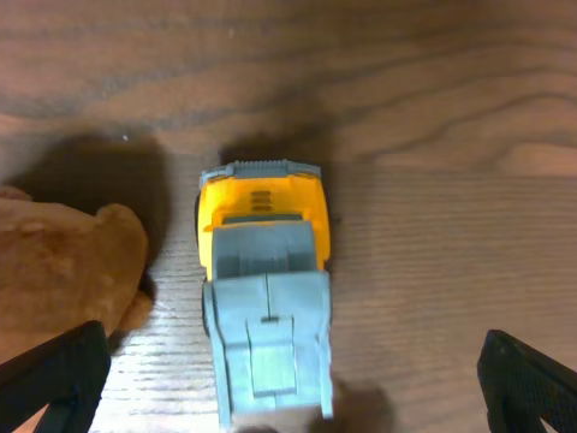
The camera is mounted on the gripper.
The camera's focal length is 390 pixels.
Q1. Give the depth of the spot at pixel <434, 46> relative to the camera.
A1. I'd say 20.1 cm.

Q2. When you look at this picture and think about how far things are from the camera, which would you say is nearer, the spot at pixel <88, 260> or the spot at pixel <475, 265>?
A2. It looks like the spot at pixel <88, 260> is nearer.

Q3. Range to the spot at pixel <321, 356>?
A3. Around 15.7 cm.

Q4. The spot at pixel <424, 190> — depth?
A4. That's 21.4 cm.

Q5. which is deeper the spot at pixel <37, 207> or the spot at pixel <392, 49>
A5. The spot at pixel <392, 49> is the more distant one.

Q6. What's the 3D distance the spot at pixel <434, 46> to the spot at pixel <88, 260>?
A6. About 19.4 cm.

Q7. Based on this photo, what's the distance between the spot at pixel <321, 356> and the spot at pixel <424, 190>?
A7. Just about 11.0 cm.

